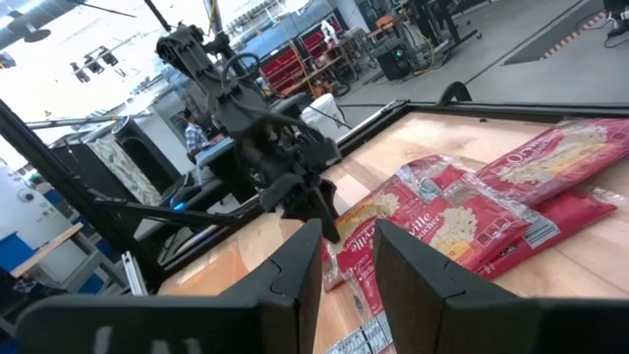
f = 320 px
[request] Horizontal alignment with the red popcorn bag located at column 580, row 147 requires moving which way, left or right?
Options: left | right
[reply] right
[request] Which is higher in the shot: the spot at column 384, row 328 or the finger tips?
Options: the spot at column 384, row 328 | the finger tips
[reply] the finger tips
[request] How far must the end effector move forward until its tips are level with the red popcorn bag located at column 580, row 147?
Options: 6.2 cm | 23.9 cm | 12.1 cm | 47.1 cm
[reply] 23.9 cm
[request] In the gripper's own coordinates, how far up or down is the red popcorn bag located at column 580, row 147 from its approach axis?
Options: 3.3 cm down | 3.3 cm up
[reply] 3.3 cm down
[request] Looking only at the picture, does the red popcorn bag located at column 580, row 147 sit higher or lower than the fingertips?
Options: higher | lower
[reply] higher
